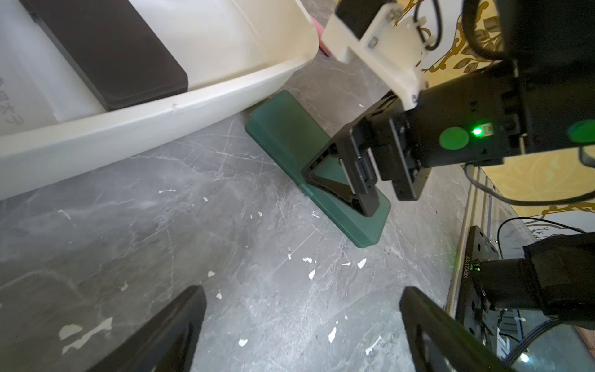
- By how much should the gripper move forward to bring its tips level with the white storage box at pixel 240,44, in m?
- 0.265 m
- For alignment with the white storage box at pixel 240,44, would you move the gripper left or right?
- left
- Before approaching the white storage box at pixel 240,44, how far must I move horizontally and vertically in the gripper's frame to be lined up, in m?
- 0.079 m to the left / 0.114 m up
